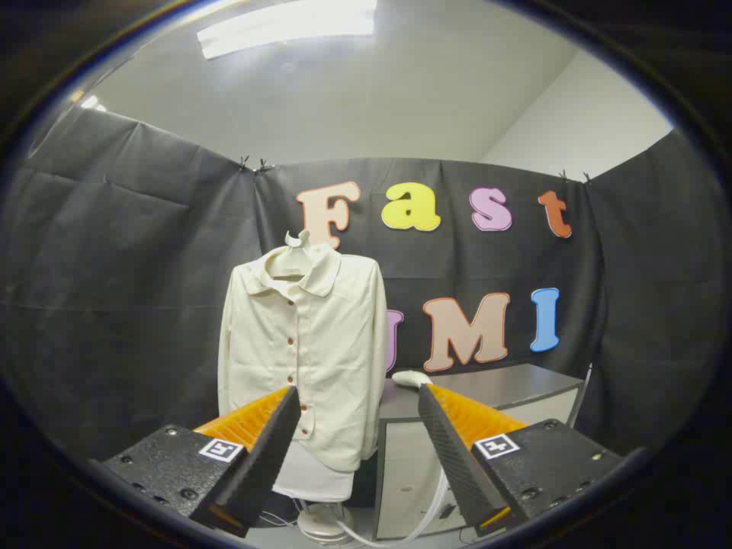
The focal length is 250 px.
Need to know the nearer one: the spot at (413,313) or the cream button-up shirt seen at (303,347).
the cream button-up shirt seen at (303,347)
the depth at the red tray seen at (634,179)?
no red tray in view
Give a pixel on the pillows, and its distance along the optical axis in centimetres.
no pillows in view
